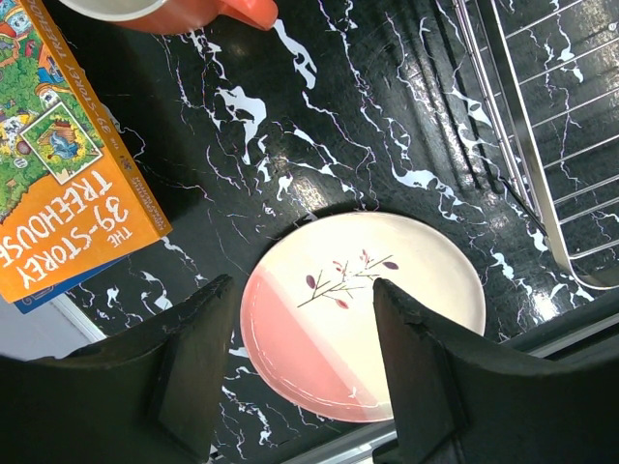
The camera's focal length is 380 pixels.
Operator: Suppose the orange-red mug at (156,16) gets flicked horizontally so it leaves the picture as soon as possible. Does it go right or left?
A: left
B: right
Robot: A: left
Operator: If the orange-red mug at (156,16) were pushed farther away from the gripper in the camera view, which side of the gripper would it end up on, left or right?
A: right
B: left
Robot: B: left
